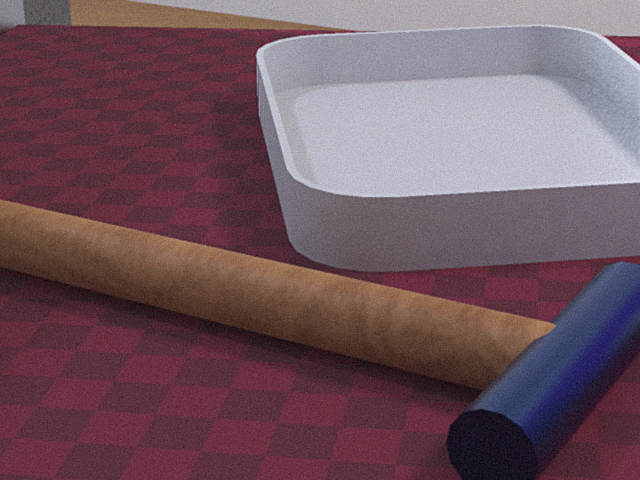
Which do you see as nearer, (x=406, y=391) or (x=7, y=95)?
(x=406, y=391)

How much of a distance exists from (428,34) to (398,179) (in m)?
0.160

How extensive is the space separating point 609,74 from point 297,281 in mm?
308

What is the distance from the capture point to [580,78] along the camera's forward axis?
724 millimetres

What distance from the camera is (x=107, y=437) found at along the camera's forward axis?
400 mm

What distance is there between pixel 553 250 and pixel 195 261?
140 mm

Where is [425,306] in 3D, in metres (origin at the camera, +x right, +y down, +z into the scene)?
(0.033, 0.021, 0.420)

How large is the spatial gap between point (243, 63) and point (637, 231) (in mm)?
333

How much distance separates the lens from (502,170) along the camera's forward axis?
59.7 centimetres

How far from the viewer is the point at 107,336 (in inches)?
18.15

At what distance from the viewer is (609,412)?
0.407 metres

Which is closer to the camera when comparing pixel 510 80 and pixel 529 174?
pixel 529 174

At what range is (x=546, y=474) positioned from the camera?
1.235 ft

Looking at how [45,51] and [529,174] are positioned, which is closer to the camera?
[529,174]

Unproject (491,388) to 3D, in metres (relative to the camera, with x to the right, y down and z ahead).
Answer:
(0.047, 0.041, 0.372)

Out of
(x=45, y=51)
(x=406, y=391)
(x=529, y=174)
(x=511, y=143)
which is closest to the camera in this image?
(x=406, y=391)

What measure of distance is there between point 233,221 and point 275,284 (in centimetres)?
11.8

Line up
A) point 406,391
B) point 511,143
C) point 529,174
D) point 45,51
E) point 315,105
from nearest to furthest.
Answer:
point 406,391, point 529,174, point 511,143, point 315,105, point 45,51

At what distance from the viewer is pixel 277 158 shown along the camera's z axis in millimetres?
574

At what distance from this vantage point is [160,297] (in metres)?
0.466

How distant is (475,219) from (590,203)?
44mm

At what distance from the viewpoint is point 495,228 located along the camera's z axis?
50.4cm

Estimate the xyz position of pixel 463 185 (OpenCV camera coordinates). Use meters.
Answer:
(0.062, -0.023, 0.581)
